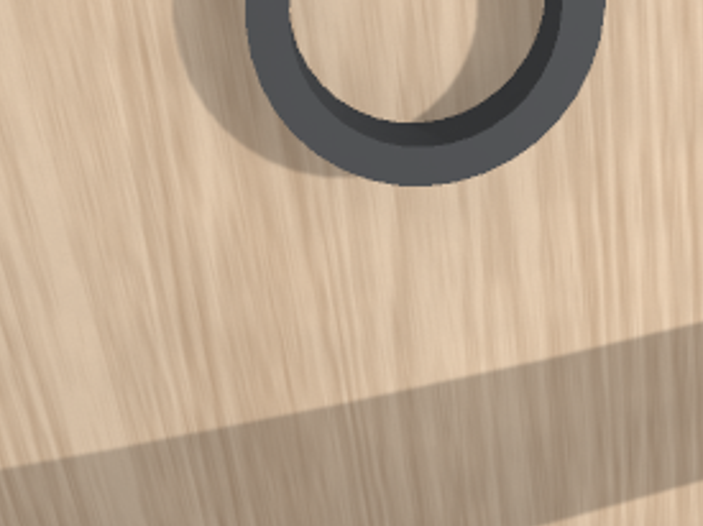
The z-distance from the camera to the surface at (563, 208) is 41 cm.
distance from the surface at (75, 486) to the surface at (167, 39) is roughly 16 cm
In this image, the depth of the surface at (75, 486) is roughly 45 cm.
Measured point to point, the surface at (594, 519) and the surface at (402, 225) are 14 cm apart.
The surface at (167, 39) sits 39 cm from the camera.
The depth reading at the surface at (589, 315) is 43 cm.
